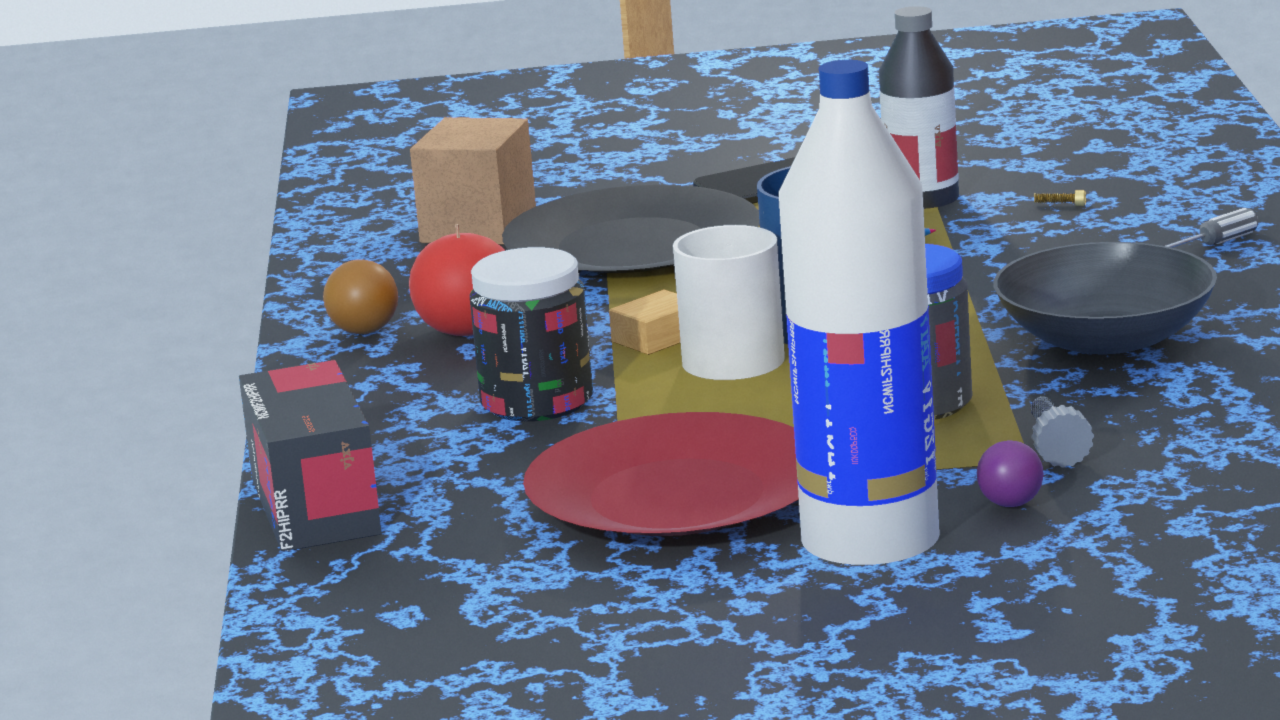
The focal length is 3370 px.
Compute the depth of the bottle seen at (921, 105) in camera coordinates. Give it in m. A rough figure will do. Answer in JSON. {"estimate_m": 2.7}
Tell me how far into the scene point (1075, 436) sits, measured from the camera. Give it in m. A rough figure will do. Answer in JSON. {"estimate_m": 2.2}
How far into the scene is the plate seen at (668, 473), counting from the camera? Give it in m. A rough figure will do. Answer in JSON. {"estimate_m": 2.3}
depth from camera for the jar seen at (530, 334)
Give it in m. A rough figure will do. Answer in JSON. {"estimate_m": 2.3}
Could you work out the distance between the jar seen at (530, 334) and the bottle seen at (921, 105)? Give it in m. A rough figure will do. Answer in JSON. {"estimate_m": 0.5}
